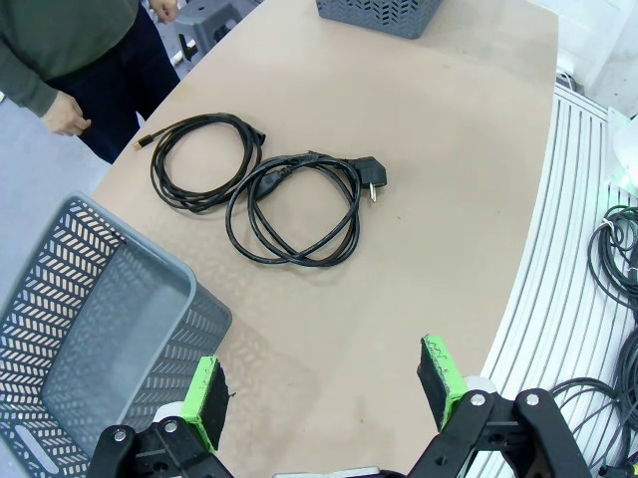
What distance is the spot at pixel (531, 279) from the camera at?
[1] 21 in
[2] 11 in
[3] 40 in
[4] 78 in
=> 1
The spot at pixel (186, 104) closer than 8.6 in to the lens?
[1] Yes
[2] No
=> 2
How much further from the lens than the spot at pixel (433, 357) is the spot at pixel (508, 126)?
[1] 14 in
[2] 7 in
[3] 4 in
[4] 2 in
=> 1
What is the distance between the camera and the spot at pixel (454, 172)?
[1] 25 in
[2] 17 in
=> 2
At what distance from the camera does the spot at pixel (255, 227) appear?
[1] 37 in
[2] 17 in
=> 2
